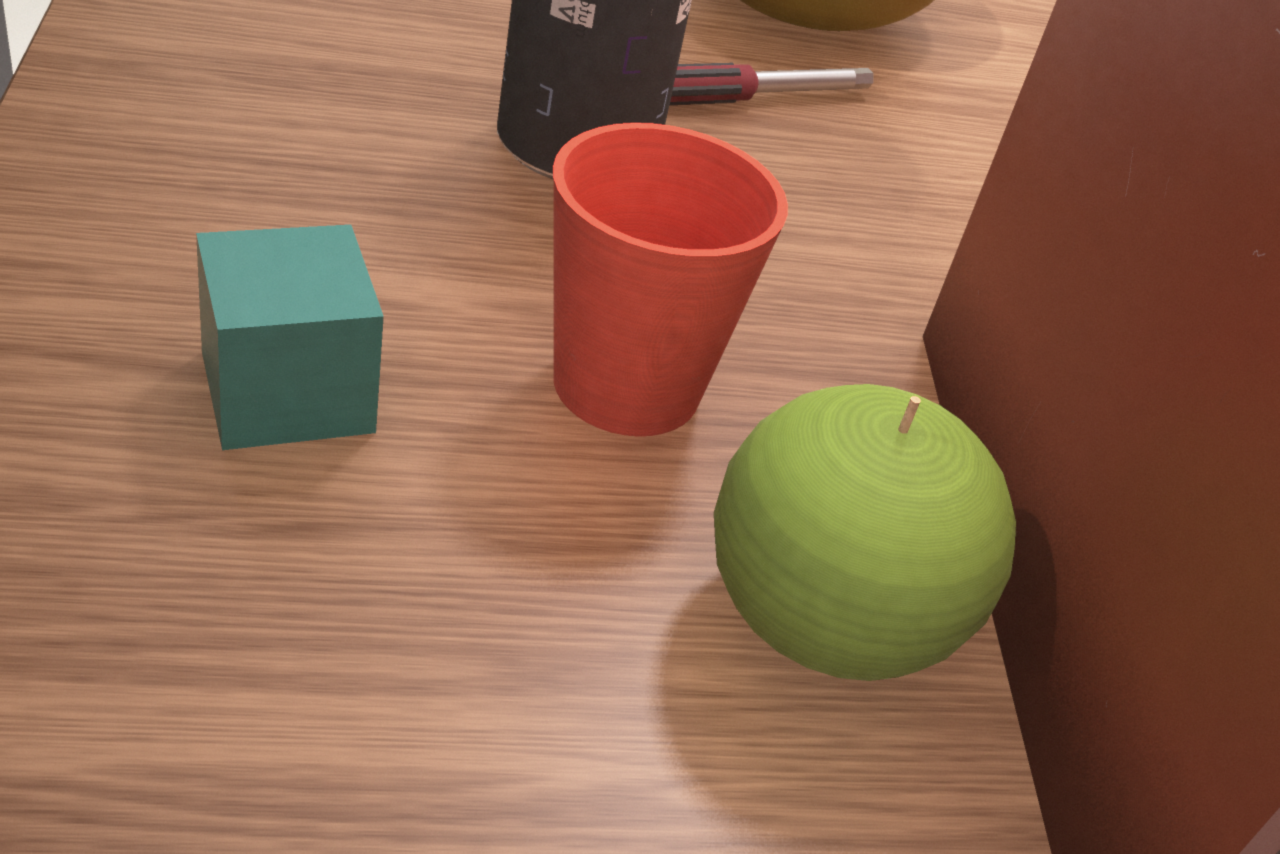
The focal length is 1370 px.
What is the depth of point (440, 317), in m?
0.457
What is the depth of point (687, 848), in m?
0.325
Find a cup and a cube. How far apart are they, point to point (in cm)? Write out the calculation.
Cup: at (643, 294), depth ≈ 38.3 cm
Cube: at (289, 334), depth ≈ 37.4 cm
Difference across the image ≈ 9.8 cm
Depth difference = 38.3 − 37.4 = 0.9 cm
Total distance = √(difference across the image² + depth difference²) = √(9.8² + 0.9²) = 9.8 cm
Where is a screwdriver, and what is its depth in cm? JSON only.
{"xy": [750, 82], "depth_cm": 59.5}
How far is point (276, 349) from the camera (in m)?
0.376
